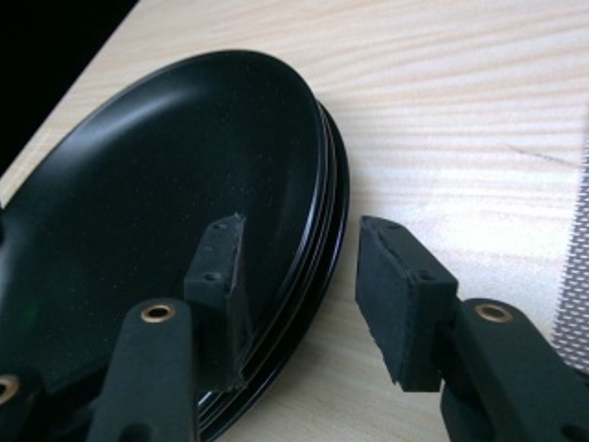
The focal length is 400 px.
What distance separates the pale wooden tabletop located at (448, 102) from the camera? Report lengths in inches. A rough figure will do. 7
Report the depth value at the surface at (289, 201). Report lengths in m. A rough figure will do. 0.16
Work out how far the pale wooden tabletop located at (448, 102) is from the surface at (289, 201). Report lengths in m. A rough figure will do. 0.09
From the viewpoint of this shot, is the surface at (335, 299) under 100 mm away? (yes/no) no
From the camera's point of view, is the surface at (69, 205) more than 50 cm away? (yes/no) no
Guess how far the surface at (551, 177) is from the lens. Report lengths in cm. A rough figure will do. 15
